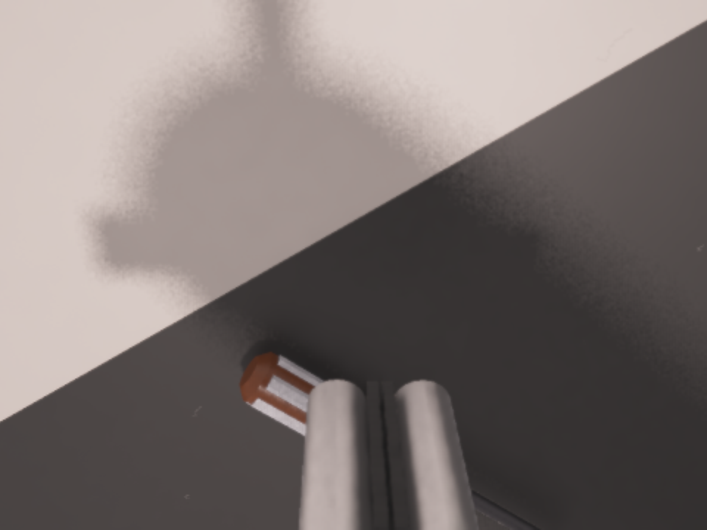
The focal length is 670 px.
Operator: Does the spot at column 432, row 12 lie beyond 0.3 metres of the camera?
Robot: no
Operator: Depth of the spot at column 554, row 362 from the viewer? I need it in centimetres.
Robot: About 21 centimetres.
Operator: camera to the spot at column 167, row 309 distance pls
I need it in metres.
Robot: Roughly 0.20 metres.
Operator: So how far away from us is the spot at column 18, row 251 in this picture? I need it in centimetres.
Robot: The depth is 19 centimetres.
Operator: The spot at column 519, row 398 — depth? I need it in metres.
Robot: It's about 0.22 metres away.
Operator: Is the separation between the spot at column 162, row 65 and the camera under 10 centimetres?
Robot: no
